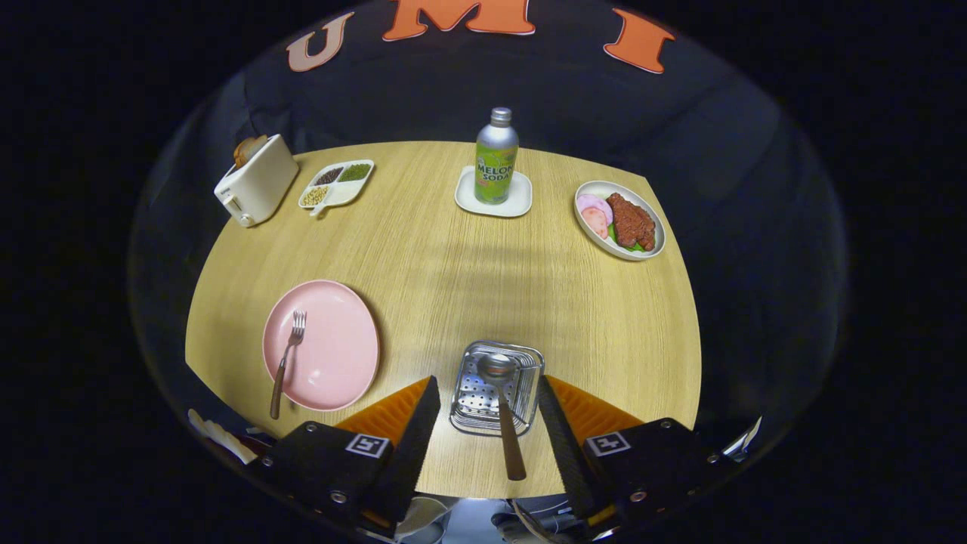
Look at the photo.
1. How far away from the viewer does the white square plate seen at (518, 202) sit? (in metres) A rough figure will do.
0.42 metres
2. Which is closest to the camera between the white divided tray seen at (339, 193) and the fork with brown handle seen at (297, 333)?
The fork with brown handle
